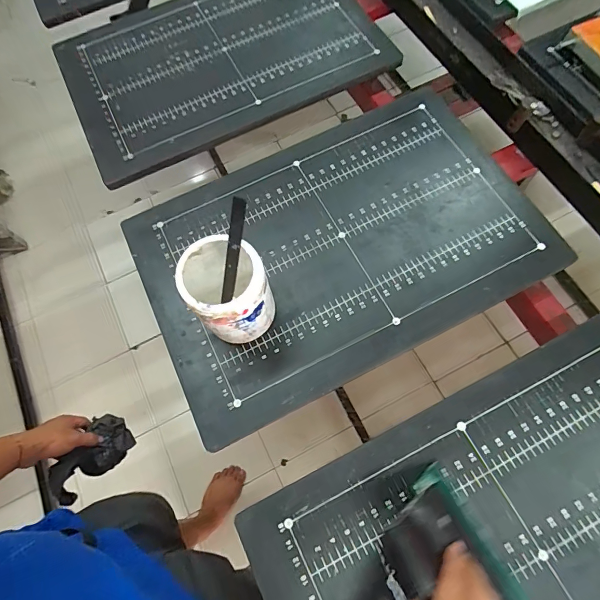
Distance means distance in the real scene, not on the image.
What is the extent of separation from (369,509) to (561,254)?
46.0 cm

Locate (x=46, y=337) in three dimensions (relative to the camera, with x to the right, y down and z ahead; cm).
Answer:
(-114.4, 16.8, 175.8)

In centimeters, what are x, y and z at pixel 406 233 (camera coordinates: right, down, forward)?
(16.7, -10.4, 61.1)

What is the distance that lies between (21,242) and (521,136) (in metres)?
1.996

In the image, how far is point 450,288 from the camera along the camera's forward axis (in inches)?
22.32

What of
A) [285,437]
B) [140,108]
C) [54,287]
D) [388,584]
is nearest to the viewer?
[388,584]

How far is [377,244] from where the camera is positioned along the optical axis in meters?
0.610

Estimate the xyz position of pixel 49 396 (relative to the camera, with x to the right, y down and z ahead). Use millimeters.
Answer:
(-984, 380, 1526)

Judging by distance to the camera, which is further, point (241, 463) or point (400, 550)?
point (241, 463)

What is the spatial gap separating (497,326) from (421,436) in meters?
0.952

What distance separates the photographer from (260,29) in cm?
79.2

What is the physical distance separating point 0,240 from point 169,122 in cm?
146.0

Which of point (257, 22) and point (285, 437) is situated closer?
point (257, 22)

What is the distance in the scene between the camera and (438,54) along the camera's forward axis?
2.416 ft

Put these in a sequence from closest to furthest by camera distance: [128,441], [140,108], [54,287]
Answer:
1. [128,441]
2. [140,108]
3. [54,287]

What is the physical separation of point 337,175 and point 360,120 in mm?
122

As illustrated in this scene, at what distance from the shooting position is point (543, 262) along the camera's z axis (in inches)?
22.68

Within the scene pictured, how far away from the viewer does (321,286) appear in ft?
1.922

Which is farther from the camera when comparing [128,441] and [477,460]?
[128,441]

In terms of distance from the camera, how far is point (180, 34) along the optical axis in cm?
83.2

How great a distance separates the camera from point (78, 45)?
861 mm

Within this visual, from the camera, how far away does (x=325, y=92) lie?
29.45 inches

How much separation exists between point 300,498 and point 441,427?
203 mm
